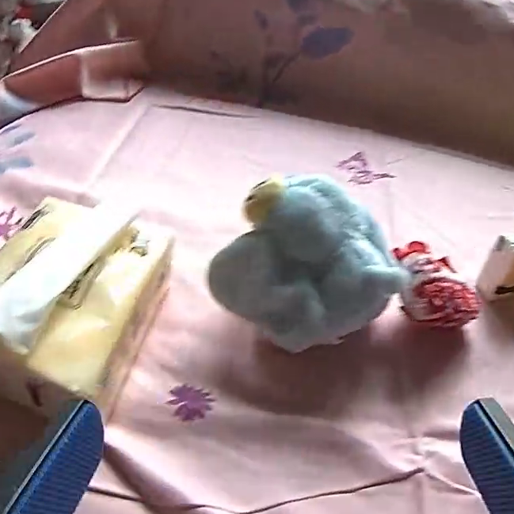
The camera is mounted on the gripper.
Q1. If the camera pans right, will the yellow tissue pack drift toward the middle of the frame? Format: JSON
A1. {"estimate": "no"}

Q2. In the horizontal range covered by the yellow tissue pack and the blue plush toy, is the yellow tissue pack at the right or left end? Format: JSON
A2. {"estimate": "left"}

